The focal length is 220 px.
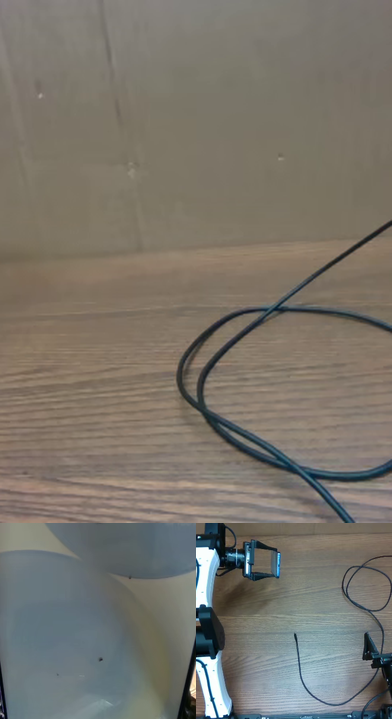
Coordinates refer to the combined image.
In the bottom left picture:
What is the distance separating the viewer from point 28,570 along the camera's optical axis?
0.227 feet

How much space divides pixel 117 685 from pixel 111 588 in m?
0.04

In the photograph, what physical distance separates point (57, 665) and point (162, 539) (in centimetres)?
5.5

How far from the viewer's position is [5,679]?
8.2cm

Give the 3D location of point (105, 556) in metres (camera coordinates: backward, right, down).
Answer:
(-0.068, 0.002, -0.020)

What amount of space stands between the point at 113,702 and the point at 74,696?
1.6 cm

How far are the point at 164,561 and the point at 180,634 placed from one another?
26 millimetres

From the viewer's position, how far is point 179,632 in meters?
0.07

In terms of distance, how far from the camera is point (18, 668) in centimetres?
8.0

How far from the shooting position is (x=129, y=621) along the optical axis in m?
0.07

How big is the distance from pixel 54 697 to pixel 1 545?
2.28 inches

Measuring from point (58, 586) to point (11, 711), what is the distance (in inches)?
2.20

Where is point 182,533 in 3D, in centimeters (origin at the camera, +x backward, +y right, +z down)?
(-6.5, 2.5, -2.6)

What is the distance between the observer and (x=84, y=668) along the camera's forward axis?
8.0 cm

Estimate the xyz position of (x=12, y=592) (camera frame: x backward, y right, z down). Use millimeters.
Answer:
(-72, -29, -10)

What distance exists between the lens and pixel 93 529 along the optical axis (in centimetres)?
6.5

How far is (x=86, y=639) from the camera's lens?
76 mm

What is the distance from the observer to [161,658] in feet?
0.25
